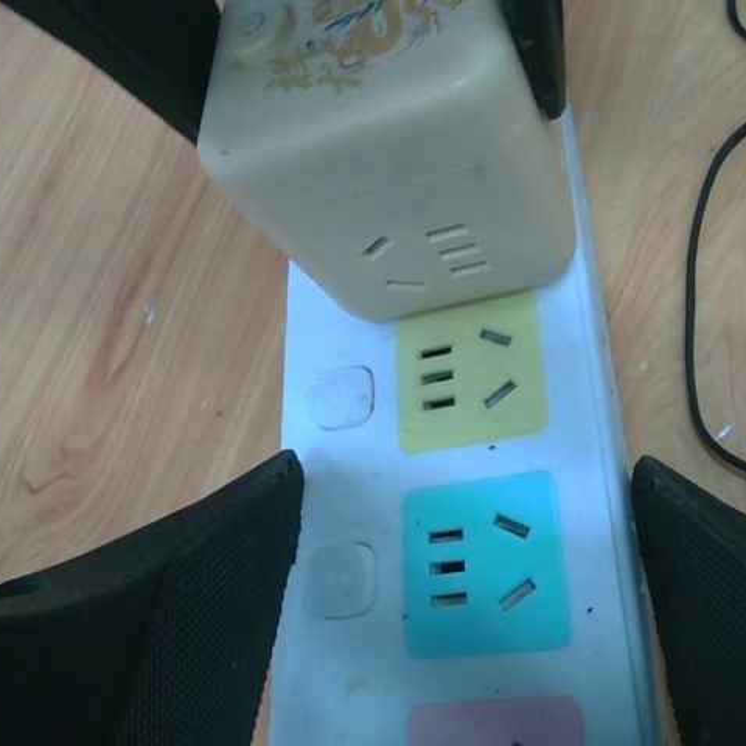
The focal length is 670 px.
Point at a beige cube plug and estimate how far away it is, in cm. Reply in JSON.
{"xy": [381, 146], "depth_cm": 10.7}
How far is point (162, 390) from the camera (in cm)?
21.9
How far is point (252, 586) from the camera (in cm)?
10.8
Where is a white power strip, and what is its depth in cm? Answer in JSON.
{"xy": [513, 664], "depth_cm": 12.5}
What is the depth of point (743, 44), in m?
0.19
